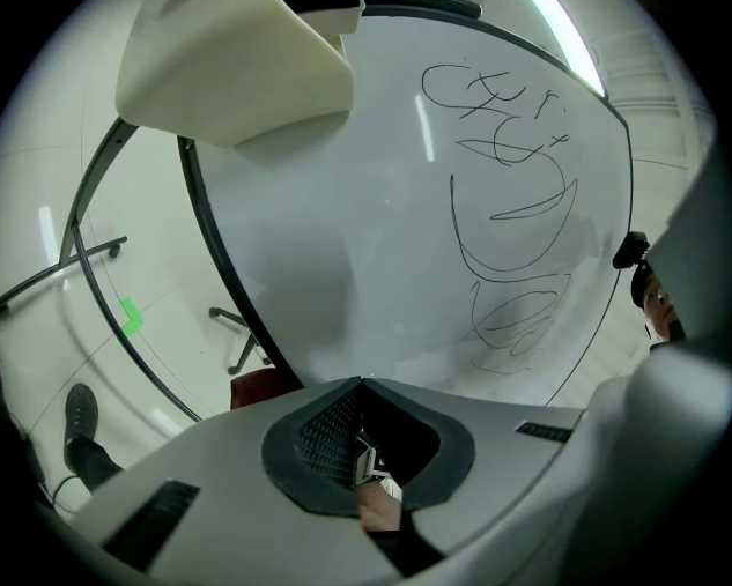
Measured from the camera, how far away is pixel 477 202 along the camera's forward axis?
0.134m

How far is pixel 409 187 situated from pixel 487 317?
0.582 feet

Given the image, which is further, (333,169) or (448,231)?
(448,231)

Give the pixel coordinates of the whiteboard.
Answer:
(436, 228)

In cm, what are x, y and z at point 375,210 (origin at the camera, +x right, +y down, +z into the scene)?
(0.8, -6.6, 13.3)

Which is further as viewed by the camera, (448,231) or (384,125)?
(448,231)

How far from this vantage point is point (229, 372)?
853mm

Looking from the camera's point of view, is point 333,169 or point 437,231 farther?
point 437,231

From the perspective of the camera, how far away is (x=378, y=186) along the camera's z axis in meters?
0.125

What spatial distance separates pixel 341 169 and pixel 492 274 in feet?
0.593

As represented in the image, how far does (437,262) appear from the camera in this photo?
0.157m

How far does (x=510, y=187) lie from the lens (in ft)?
0.418

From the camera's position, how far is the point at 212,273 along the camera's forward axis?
2.969ft

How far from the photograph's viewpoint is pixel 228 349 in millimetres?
901

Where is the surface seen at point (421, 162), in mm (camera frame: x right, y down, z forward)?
(45, -105, 118)

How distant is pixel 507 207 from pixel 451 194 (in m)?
0.067

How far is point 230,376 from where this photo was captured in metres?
0.854

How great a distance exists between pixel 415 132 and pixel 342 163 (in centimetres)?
6.5
